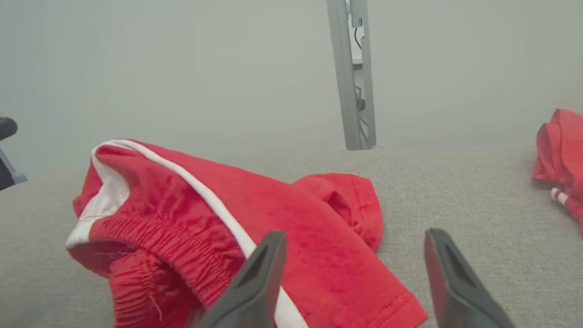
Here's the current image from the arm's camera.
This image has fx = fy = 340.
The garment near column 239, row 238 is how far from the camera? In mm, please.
About 173 millimetres.

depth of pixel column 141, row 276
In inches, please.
About 6.4 inches.

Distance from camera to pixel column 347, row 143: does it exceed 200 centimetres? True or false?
False.

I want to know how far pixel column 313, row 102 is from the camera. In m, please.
About 0.772 metres.

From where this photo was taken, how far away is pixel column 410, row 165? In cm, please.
About 38.3 centimetres.

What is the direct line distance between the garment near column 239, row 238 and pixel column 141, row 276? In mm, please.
About 45 millimetres.

